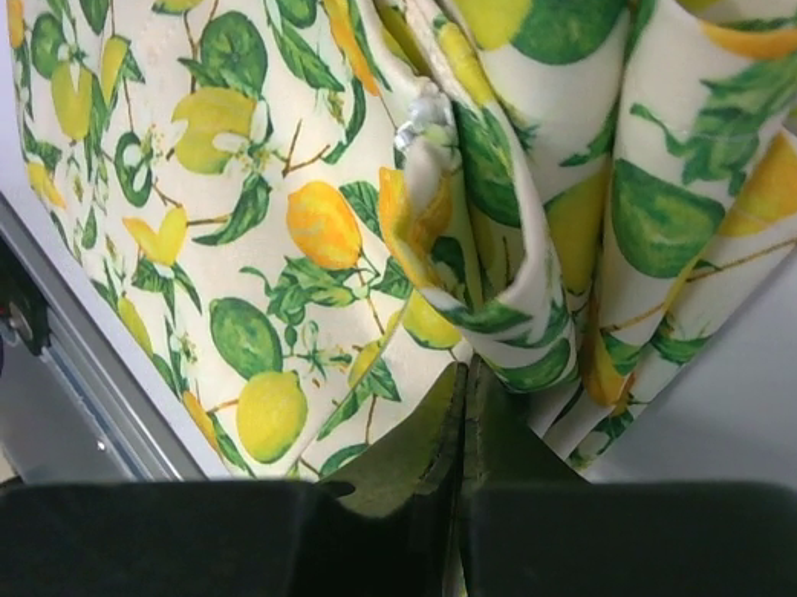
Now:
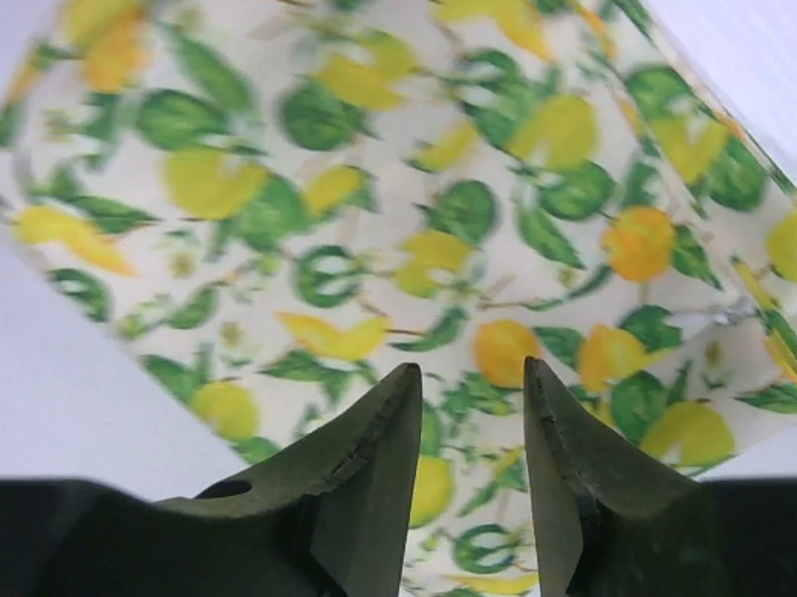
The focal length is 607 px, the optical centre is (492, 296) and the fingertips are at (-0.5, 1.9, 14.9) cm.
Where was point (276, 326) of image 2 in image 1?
[126, 234]
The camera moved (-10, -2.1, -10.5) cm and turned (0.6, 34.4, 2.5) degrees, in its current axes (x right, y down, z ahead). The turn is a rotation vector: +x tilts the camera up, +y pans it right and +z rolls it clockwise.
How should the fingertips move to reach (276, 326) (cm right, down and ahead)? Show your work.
Same point in image 1: (126, 234)
Lens distortion: small
Corrected for the turn = (126, 234) rotated by (-0.6, -34.4, -2.5) degrees = (-845, 225)
Parallax in x = -845 - 276 = -1121 px
Pixels from centre = -845 - 492 = -1337 px
Depth = (focal length * move right - pixels from centre * move ahead) / parallax = (607 * (-10) - (-1337) * (-10.5)) / (-1121) = (-6070 - 14038.5) / (-1121) = -20108.5 / (-1121) = 17.9 cm
Right of the camera = (x - centre x) * depth / focal length = (276 - 492) * 17.9 / 607 = -6.4 cm
Down from the camera = (y - centre y) * depth / focal length = (326 - 296) * 17.9 / 607 = 0.9 cm
Offset = (right, down, depth) - fingertips = (-6.4, 0.9, 17.9) - (-0.5, 1.9, 14.9) = (-5.9, -1.0, 3.0) cm
If I closed now, would that point be between the fingertips? no
